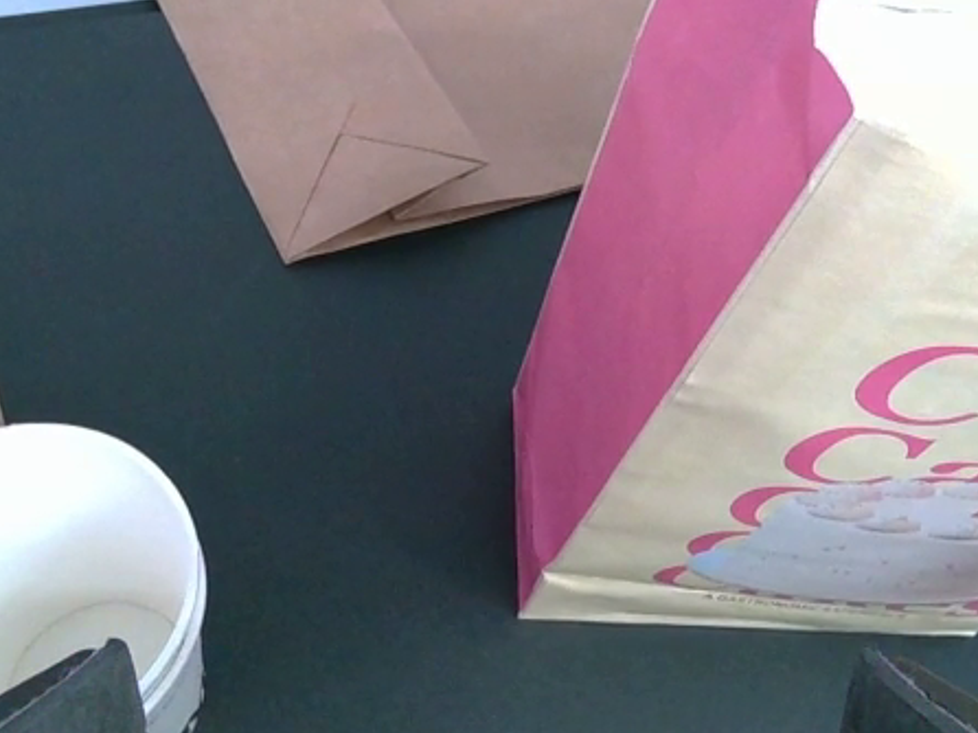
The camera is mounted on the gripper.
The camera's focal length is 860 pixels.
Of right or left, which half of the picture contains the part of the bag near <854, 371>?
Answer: right
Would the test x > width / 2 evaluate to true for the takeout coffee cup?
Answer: no
